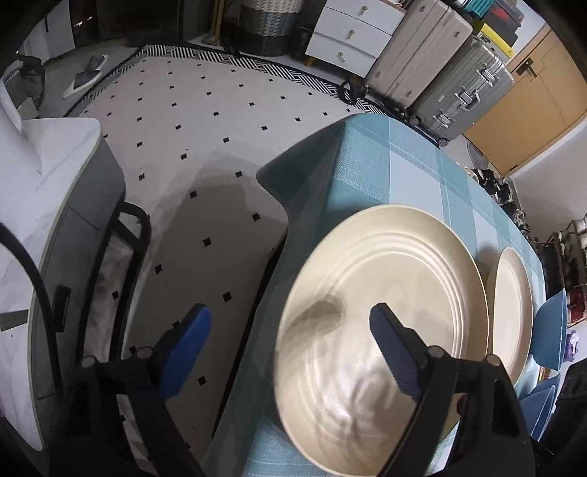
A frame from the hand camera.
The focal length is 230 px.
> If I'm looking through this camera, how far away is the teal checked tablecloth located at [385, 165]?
approximately 18.6 centimetres
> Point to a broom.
no broom visible
